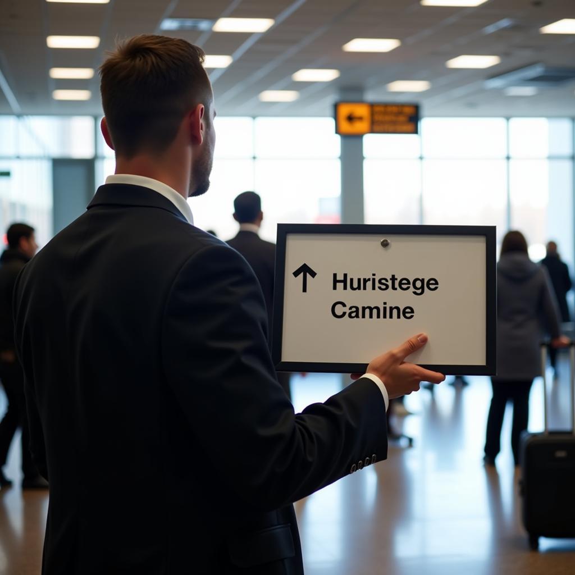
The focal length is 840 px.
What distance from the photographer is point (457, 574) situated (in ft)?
13.5

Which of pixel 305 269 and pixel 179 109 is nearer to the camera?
pixel 179 109

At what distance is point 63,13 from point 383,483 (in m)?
5.50

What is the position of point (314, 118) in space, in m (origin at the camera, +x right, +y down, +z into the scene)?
(0.50, -3.14, 15.48)

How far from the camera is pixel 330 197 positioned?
51.2 ft

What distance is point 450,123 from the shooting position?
1559 cm

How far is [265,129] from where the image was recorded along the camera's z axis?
1538 cm

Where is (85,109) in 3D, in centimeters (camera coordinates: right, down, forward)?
(-349, -307, 1441)

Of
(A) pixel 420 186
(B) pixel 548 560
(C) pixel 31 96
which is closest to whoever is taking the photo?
(B) pixel 548 560

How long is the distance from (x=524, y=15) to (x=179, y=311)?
27.3ft

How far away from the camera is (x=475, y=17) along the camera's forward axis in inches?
337

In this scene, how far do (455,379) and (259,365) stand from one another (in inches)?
431

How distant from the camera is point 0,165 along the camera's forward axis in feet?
47.0

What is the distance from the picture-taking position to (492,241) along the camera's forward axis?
60.1 inches

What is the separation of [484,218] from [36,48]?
364 inches

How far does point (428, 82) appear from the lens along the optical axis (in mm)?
12094

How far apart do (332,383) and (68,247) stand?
10344 millimetres

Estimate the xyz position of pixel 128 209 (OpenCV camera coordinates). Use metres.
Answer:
(-0.24, -0.12, 1.28)

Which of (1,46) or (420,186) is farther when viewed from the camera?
(420,186)

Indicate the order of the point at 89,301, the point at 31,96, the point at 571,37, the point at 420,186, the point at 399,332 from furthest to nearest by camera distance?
the point at 420,186 > the point at 31,96 > the point at 571,37 > the point at 399,332 > the point at 89,301

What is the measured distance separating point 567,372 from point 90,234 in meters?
12.8

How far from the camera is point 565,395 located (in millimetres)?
10203

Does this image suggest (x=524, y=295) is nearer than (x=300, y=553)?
No
